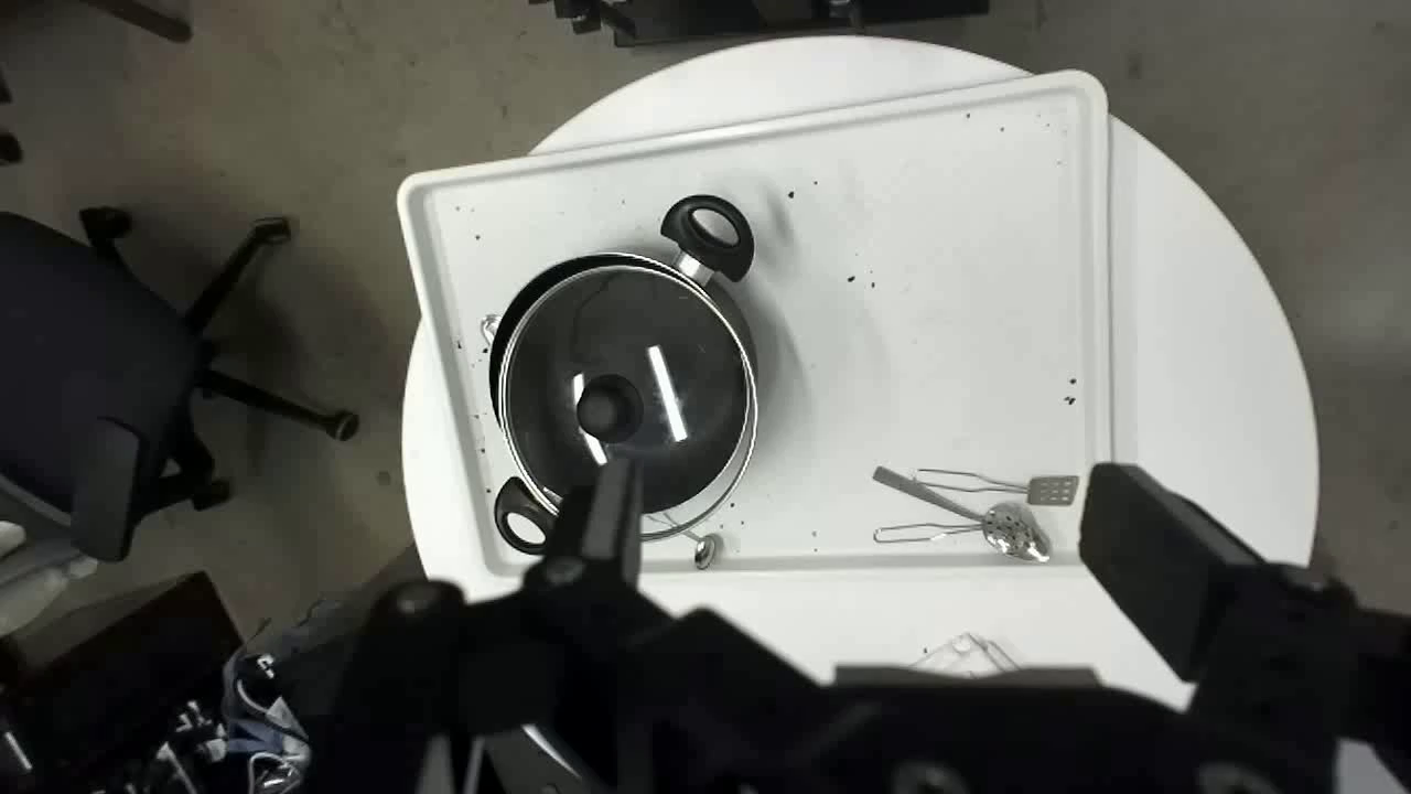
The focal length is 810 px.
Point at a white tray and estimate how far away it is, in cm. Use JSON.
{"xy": [918, 200], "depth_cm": 72.2}
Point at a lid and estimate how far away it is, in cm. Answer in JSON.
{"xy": [644, 349], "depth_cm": 78.5}
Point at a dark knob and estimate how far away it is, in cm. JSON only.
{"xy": [610, 404], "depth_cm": 66.0}
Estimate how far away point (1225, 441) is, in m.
0.719
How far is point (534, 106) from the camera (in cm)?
162.9
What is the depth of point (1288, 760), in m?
0.075
